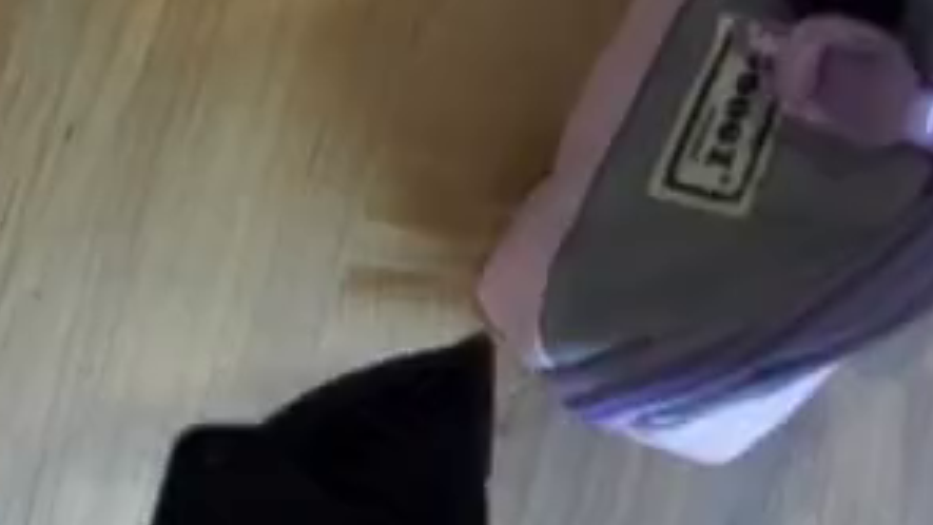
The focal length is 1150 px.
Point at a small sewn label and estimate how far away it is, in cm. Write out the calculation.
Location: (722, 134)
Endpoints: (695, 206), (756, 53)
Span in the image = sqrt((756 - 695)^2 + (206 - 53)^2) = 165 px
Actual span ≈ 2.9 cm
Distance = focal length * actual span / span in the image = 1150 * 2.9 / 165 = 20.2 cm
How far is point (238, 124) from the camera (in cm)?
27.2
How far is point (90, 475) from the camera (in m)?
0.26
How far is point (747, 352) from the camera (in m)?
0.20
